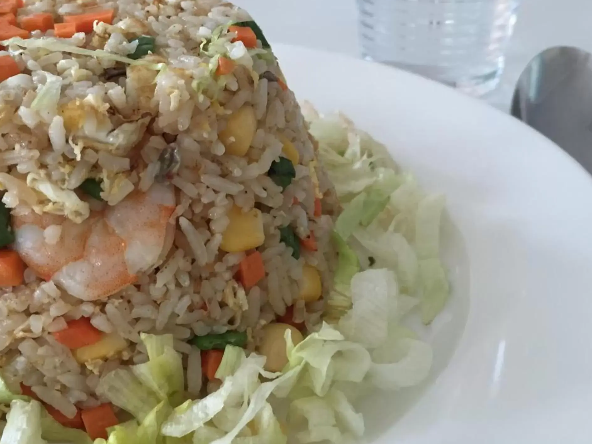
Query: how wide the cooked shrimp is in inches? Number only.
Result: 0.8
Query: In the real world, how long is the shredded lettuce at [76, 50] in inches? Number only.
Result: 1.5
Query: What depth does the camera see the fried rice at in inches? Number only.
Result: 10.4
